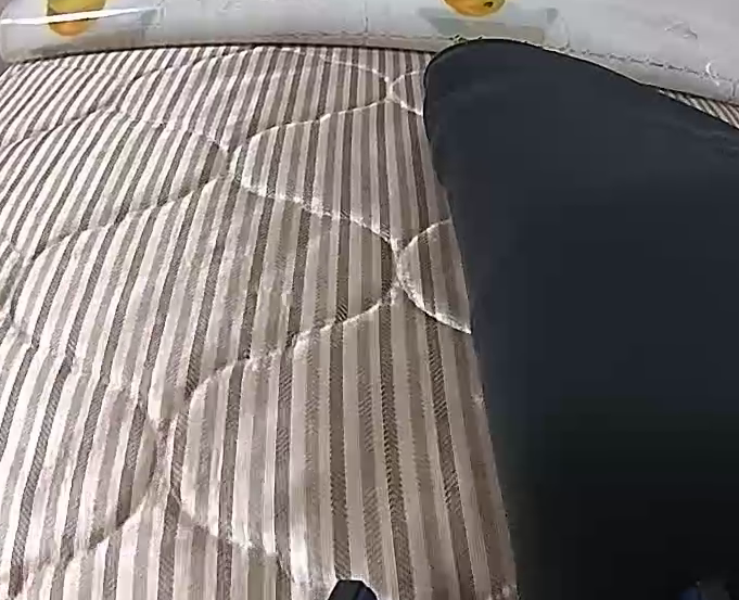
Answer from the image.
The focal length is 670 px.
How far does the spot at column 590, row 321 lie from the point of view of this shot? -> 16.0 centimeters.
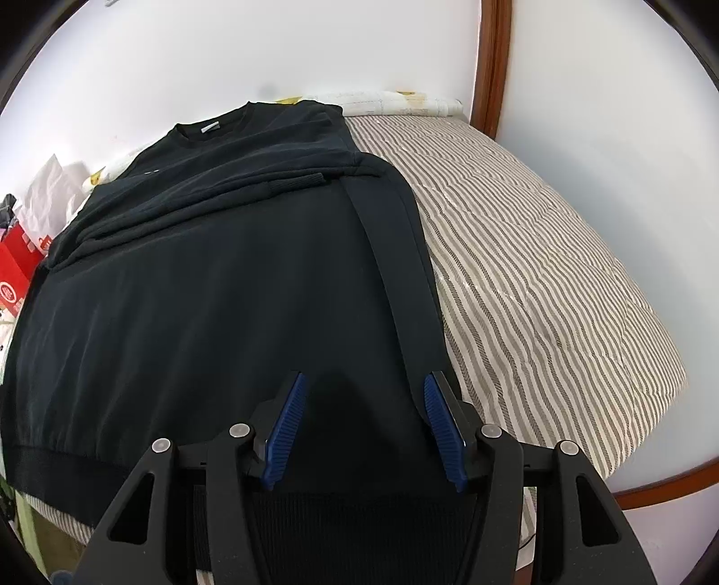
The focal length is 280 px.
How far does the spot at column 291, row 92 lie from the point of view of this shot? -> 43.2 centimeters.
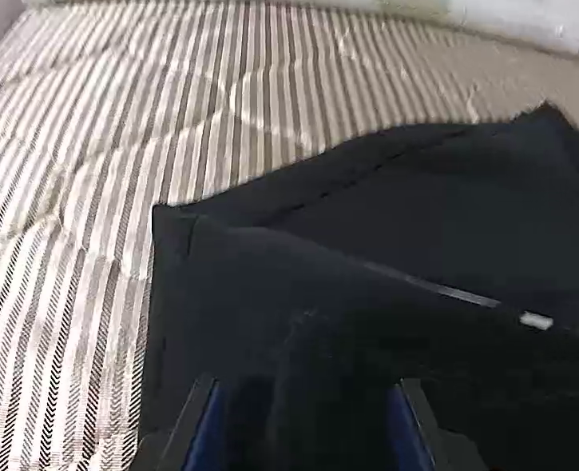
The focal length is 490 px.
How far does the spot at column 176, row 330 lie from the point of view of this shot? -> 15.5 centimeters.
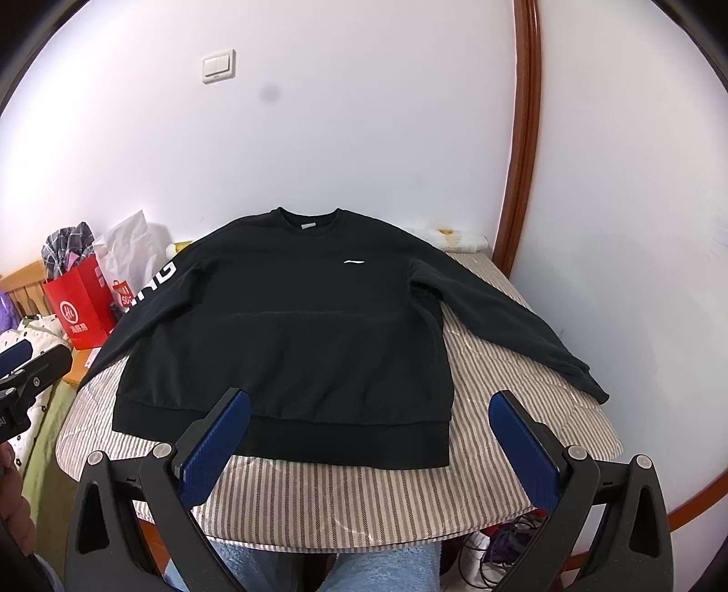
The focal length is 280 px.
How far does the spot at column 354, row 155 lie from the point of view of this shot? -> 62.1 centimeters.
